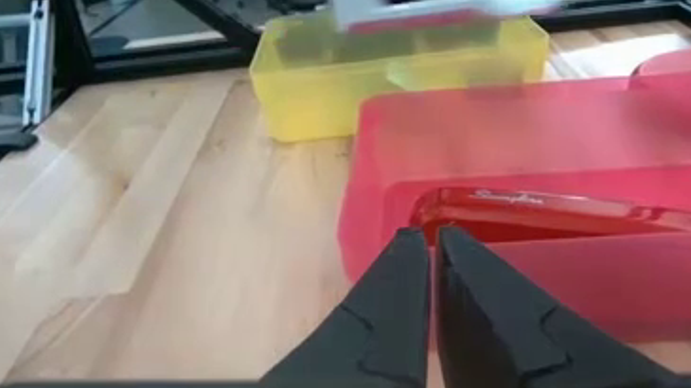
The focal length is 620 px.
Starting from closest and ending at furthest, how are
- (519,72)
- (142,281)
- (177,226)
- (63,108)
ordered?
1. (142,281)
2. (177,226)
3. (519,72)
4. (63,108)

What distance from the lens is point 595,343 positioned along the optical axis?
0.065m

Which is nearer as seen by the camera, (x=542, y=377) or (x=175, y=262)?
(x=542, y=377)

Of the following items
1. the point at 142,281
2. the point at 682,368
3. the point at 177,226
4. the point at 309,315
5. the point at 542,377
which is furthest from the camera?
the point at 177,226

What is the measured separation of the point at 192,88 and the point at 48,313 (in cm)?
37.2

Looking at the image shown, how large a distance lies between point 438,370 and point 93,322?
204 millimetres

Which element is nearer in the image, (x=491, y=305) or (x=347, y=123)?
(x=491, y=305)

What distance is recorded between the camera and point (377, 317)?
7.2cm

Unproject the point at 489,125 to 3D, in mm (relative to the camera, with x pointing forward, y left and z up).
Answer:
(431, -103, 49)

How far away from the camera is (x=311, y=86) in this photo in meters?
0.503

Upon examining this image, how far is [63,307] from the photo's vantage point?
0.382 metres

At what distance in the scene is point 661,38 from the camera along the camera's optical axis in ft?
2.119

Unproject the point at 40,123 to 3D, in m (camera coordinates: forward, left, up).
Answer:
(0.655, 0.321, 0.075)

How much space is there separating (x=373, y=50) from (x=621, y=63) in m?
0.254

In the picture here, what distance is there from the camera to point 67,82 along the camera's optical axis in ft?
2.432

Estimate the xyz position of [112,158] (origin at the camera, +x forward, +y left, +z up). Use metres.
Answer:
(0.556, 0.207, 0.033)

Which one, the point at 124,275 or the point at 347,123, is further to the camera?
the point at 347,123

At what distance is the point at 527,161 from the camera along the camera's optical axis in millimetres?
440

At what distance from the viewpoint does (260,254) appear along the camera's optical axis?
40.3 centimetres

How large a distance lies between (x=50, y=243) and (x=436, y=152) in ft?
0.927

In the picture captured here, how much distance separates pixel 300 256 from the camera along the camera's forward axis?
39.5 cm

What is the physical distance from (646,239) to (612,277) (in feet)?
0.079

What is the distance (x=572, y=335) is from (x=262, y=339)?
0.285 metres
